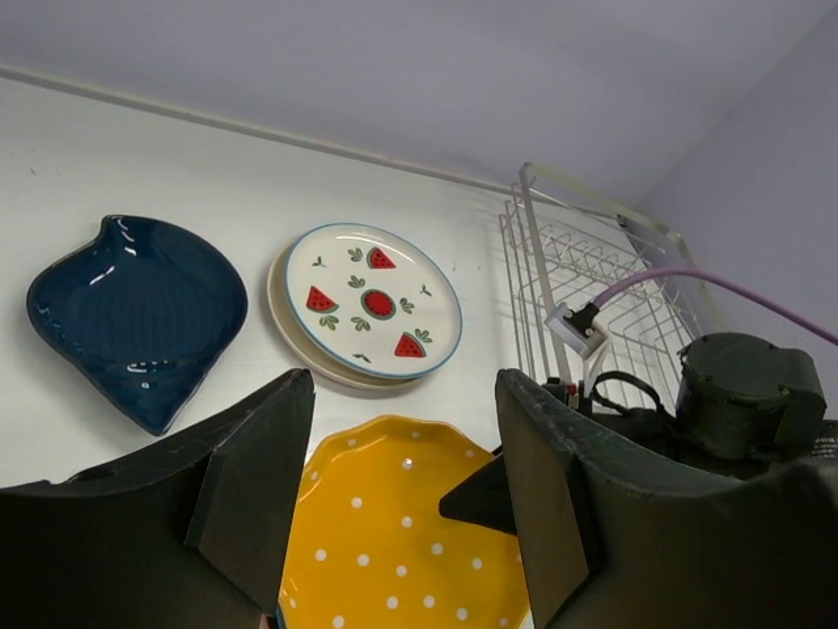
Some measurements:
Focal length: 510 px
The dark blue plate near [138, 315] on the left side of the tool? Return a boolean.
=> True
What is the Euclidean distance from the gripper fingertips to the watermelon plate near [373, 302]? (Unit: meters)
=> 0.411m.
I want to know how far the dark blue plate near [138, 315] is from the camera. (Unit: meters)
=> 0.417m.
